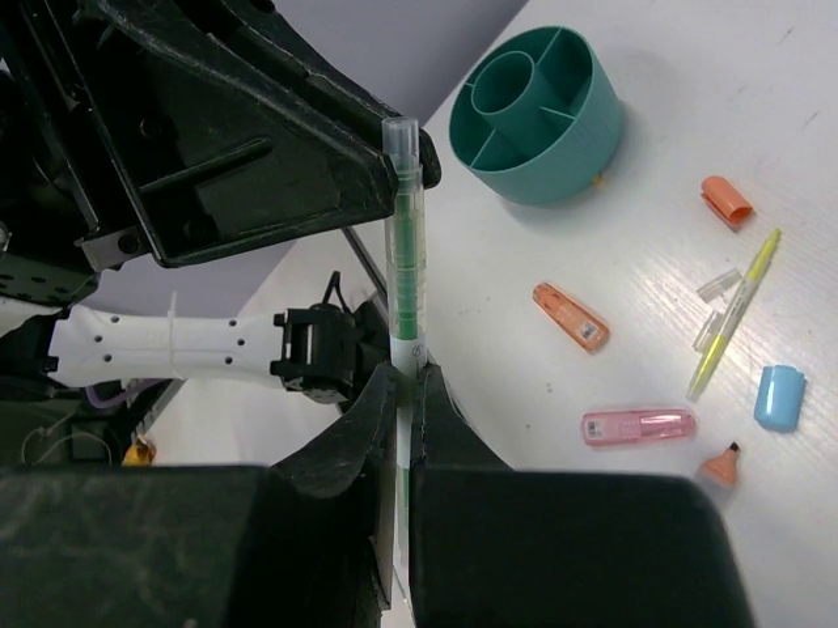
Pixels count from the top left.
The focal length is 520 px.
Compare the depth of the teal divided bowl @ x=537, y=117 and the cap @ x=783, y=382. Which is farther? Answer in a sentence. I'd go with the teal divided bowl.
I need the actual distance from the teal divided bowl @ x=537, y=117 to the cap @ x=783, y=382, not the on-screen one. I need it in cm. Tell me briefly. ~28.2 cm
